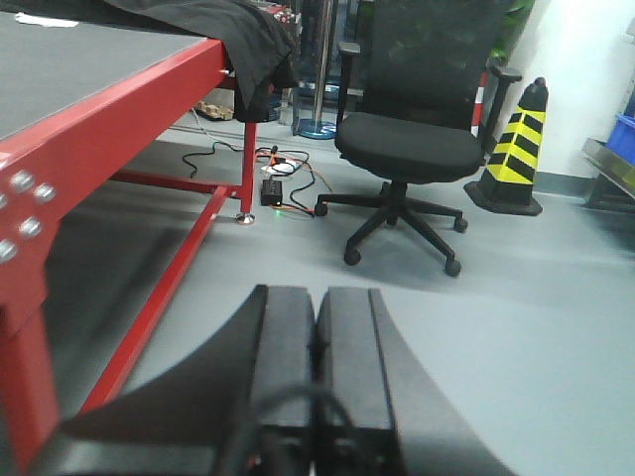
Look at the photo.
In this image, the depth of the counter @ 130,110 is roughly 0.75 m.
The surface at 500,406 sits 1.28 m from the camera.
The real-world distance between the surface at 551,203 and the counter @ 130,110 is approximately 2.28 m.
